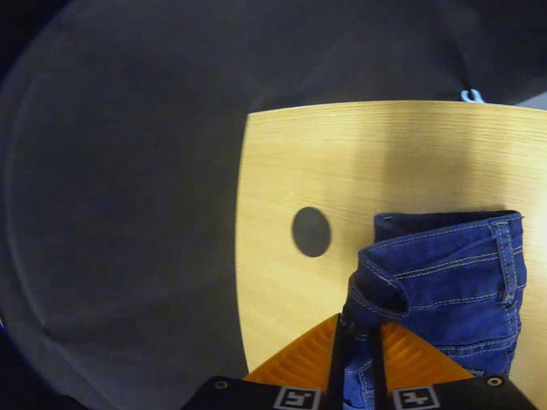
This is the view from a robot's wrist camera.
3D dist the surface at (474, 126) to the surface at (448, 109) (mm) ... 28
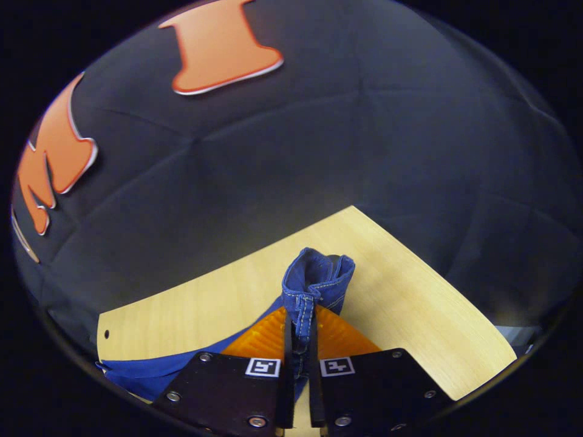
3D dist the surface at (234, 300) to the surface at (390, 94) (mm) ... 600
